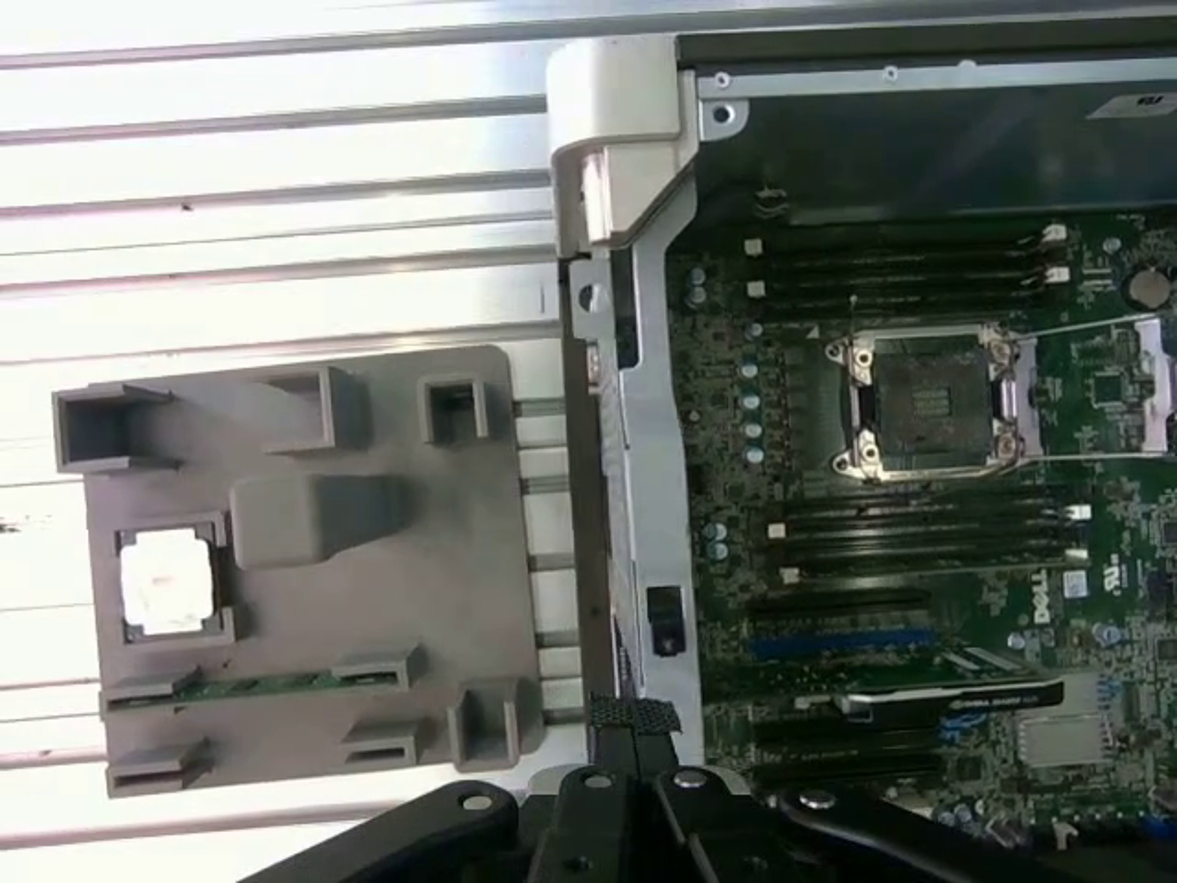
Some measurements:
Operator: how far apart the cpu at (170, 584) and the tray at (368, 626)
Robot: ~96mm
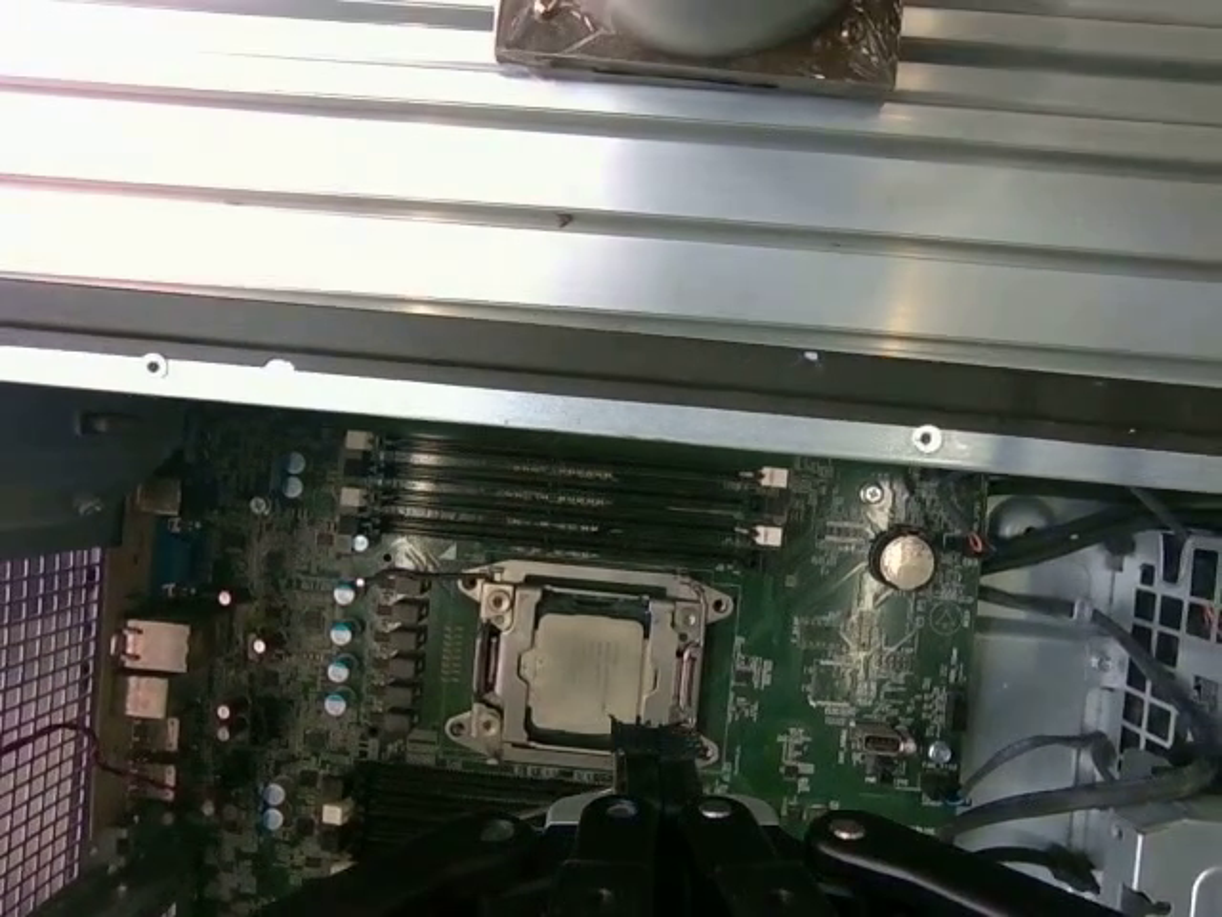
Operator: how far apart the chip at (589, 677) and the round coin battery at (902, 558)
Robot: ~124mm
